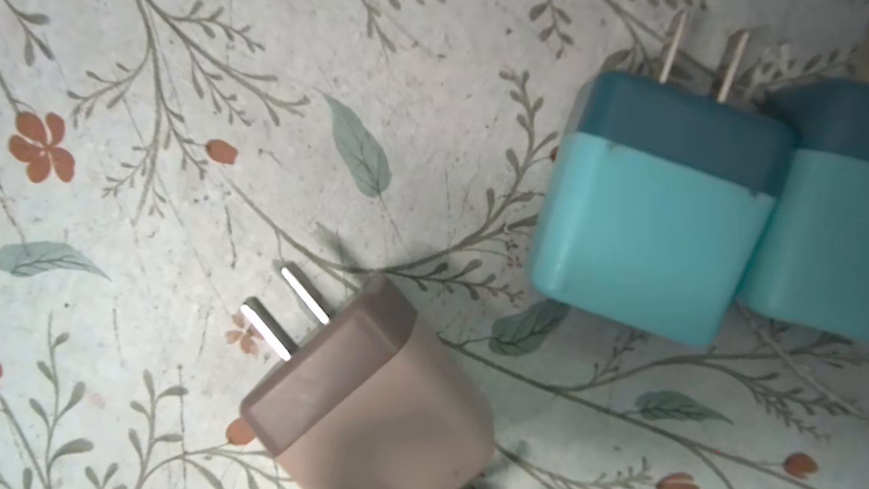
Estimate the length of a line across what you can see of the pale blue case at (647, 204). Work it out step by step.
Real span ≈ 4.2 cm
Opposite edges: (554, 173), (756, 241)
Span in the image = √((756 − 554)² + (241 − 173)²) = 213 px
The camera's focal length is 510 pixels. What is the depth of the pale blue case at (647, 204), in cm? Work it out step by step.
Depth = focal length × real span ÷ span in the image = 510 × 4.2 ÷ 213 = 10.1 cm
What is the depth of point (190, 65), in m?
0.129
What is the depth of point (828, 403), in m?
0.131
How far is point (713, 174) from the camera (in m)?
0.099
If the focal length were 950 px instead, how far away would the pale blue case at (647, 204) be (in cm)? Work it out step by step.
Depth = focal length × real span ÷ span in the image = 950 × 4.2 ÷ 213 = 18.7 cm
